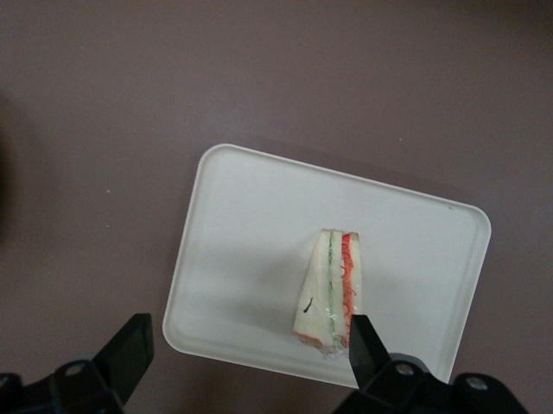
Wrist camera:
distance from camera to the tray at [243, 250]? The tray at [243, 250] is at a depth of 42.1 cm.
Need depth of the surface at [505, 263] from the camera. The camera is separated from the surface at [505, 263] by 44.0 cm.
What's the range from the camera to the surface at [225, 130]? Relative to the camera, the surface at [225, 130] sits at a depth of 41.2 cm.
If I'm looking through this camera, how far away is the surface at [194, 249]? The z-distance from the camera to the surface at [194, 249] is 41.8 cm.
